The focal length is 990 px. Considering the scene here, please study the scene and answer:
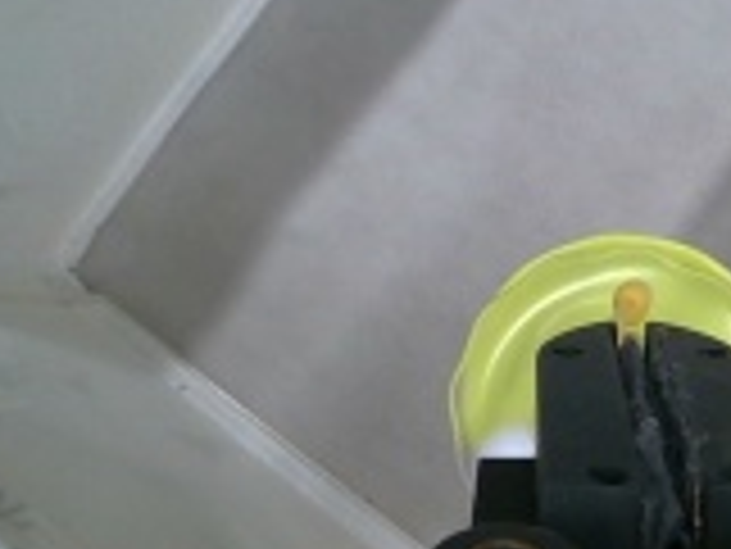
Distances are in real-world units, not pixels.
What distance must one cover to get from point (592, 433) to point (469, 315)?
28.1 cm

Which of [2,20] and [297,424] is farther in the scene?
[297,424]

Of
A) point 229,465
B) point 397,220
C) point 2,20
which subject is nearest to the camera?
point 2,20

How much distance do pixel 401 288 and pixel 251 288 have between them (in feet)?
0.194

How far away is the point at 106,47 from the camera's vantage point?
1.198 ft

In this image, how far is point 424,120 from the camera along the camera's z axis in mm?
387

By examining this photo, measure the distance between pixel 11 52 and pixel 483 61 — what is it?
161 millimetres

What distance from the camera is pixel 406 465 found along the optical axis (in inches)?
14.77

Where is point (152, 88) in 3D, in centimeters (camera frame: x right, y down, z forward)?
(-7.8, -6.9, 40.1)

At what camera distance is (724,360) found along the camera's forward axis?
0.119 m

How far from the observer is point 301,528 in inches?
13.16

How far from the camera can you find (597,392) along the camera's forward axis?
0.109 meters

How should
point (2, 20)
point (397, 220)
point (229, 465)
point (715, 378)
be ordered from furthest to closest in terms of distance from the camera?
point (397, 220) > point (229, 465) > point (2, 20) > point (715, 378)

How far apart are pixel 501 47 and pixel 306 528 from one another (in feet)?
0.632

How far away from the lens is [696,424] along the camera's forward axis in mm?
91

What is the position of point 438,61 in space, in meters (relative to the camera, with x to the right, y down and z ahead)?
(0.029, -0.082, 0.388)

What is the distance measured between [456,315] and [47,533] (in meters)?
0.189

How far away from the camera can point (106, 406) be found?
1.078 feet

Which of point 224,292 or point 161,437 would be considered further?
point 224,292

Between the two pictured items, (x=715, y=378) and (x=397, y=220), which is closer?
(x=715, y=378)

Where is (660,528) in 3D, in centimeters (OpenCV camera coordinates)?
(2.7, 2.3, 8.5)

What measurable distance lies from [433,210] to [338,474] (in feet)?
0.352

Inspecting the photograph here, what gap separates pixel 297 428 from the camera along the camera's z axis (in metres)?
0.388
